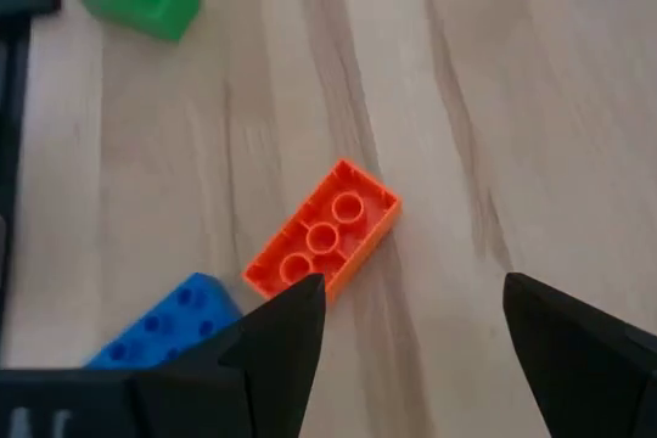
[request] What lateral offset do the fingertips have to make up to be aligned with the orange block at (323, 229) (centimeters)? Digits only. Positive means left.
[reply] +3.2
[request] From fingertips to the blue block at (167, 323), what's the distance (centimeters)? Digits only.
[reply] 10.4
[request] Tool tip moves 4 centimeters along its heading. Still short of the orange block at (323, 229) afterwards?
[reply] yes
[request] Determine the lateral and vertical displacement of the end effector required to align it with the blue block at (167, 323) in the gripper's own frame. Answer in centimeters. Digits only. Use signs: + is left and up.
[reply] +9.2, -3.5
